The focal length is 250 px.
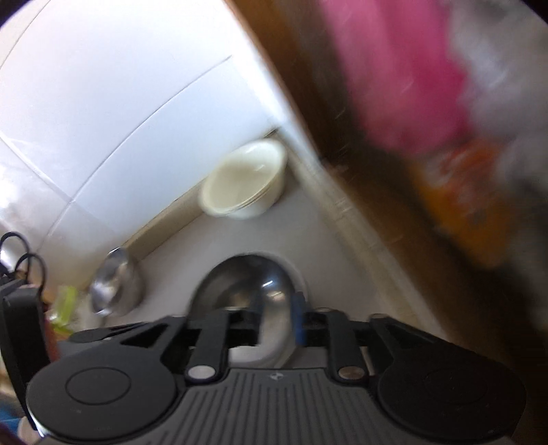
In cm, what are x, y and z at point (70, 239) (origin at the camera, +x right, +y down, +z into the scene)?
(-36.5, 0.3, 34.4)

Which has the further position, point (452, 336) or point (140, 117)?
point (140, 117)

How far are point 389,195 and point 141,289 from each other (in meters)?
0.346

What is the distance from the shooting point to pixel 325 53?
4.88 inches

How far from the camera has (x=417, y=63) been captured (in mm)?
73

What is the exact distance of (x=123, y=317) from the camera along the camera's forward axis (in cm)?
35.2

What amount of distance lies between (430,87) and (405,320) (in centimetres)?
13.6

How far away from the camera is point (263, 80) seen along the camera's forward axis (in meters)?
0.212

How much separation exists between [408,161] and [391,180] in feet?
0.087

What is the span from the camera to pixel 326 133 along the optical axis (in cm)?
17.9

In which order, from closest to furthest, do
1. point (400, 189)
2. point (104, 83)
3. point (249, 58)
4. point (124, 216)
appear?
point (400, 189)
point (249, 58)
point (104, 83)
point (124, 216)

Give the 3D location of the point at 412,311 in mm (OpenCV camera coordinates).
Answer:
(89, 48, 145)

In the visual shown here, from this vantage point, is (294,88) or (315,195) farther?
(315,195)

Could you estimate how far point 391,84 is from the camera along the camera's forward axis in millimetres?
97

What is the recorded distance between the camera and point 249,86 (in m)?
0.289

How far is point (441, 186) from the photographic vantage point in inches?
4.20

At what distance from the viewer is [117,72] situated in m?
0.217

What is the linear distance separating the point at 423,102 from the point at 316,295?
0.601 ft

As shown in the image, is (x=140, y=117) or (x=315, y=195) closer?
(x=315, y=195)

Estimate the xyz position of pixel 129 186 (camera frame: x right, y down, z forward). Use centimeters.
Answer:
(-22.0, -7.7, 33.0)

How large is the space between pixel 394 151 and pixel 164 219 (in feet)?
1.134

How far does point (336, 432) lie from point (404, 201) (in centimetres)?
13.8

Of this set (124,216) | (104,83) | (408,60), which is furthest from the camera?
(124,216)
